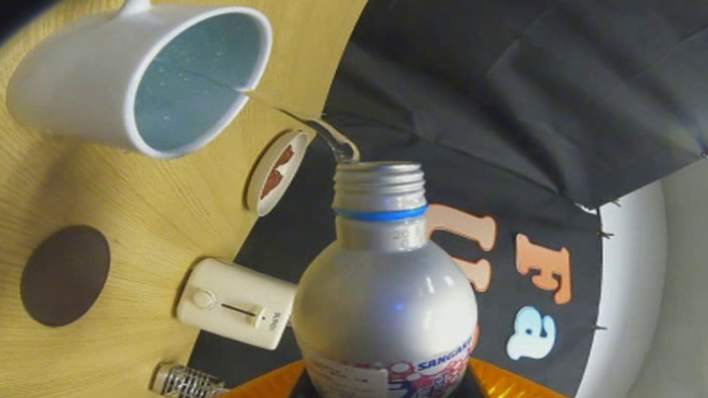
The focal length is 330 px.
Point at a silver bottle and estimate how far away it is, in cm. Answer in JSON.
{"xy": [385, 305], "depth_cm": 9.1}
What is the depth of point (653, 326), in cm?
140.0
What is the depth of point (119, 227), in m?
0.207
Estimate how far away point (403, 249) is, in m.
0.099
